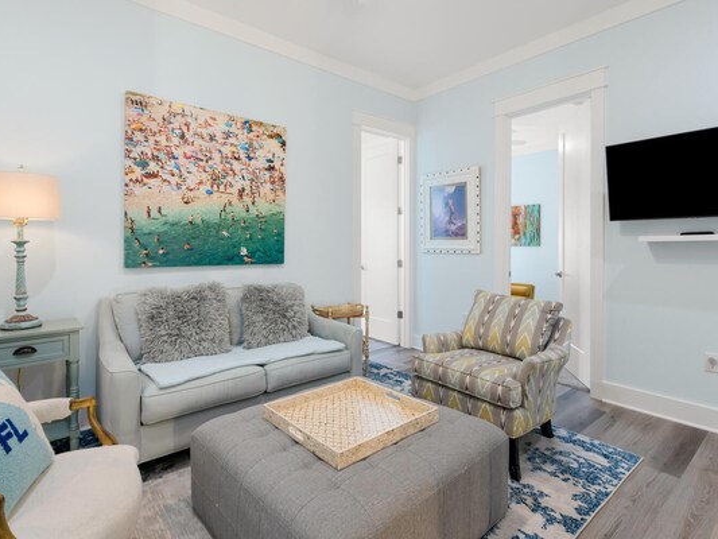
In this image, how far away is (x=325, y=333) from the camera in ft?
10.7

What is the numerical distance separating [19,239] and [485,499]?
2760 mm

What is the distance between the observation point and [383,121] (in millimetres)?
4337

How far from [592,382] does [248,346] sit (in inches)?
106

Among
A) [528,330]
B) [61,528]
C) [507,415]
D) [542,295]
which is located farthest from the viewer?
[542,295]

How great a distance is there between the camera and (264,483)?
1380mm

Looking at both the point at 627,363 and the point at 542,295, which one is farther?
the point at 542,295

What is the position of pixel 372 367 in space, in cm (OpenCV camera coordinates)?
(14, 97, 397)

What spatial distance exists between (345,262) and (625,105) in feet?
8.78

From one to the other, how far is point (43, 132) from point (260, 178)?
4.65 feet

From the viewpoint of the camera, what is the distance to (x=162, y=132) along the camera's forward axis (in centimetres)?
295

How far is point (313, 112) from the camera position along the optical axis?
12.4ft

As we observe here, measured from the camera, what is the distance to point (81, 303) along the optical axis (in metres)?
2.70

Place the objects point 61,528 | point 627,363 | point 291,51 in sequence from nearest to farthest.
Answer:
point 61,528 < point 627,363 < point 291,51

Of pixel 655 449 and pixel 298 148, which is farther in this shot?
pixel 298 148

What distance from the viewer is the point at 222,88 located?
3.24 metres

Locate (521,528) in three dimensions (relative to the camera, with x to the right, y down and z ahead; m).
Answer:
(0.70, 1.12, 1.71)

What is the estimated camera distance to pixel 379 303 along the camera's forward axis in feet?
16.8

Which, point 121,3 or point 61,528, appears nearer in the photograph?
point 61,528

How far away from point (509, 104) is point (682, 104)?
4.48 ft

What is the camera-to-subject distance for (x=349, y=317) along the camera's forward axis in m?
3.72

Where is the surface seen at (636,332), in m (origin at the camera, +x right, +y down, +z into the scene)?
(2.08, 0.47, 2.93)

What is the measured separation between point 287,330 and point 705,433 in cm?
291
